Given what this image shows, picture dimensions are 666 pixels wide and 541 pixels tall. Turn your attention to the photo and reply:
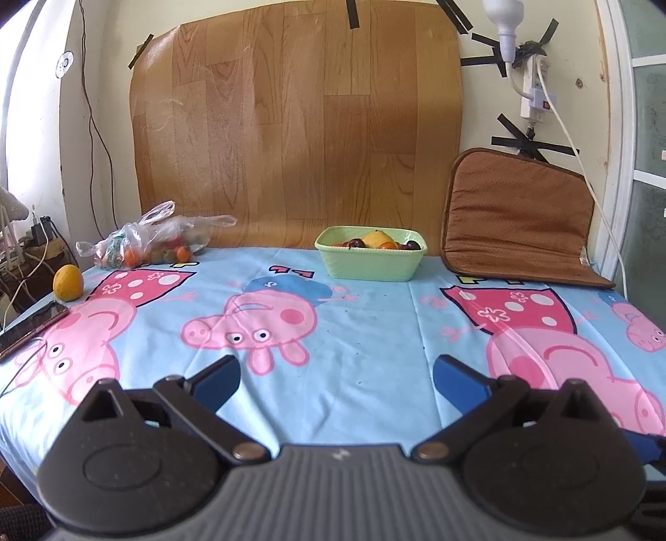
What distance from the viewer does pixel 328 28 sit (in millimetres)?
453

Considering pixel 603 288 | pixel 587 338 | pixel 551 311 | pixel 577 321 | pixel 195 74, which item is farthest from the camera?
pixel 195 74

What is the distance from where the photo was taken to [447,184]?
0.579 m

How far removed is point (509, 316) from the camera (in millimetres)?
359

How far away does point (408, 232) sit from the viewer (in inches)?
22.33

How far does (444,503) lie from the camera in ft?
0.144

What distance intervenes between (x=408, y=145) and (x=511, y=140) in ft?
0.741

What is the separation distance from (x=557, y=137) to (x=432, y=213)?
35.0 centimetres

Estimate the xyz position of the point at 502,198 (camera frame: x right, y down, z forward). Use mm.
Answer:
(328, -179, 553)

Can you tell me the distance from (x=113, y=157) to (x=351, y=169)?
64.2 centimetres

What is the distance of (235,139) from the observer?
57.6cm

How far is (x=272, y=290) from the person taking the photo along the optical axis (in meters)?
0.431

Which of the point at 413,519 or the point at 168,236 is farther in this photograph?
the point at 168,236

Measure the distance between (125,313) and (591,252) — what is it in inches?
37.32

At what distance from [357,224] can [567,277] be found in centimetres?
43.4

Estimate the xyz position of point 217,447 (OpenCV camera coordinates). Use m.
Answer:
(-0.028, 0.037, 0.060)

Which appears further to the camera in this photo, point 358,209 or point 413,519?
point 358,209

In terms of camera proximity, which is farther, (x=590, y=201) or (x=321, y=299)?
(x=590, y=201)

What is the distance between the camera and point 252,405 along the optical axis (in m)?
0.234

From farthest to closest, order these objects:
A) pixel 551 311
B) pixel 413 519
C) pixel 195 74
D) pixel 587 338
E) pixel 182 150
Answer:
1. pixel 182 150
2. pixel 195 74
3. pixel 551 311
4. pixel 587 338
5. pixel 413 519

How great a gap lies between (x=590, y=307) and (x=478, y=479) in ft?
1.610

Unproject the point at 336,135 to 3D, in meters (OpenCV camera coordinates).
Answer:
(-0.009, -0.289, 0.546)

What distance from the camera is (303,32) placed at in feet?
1.513
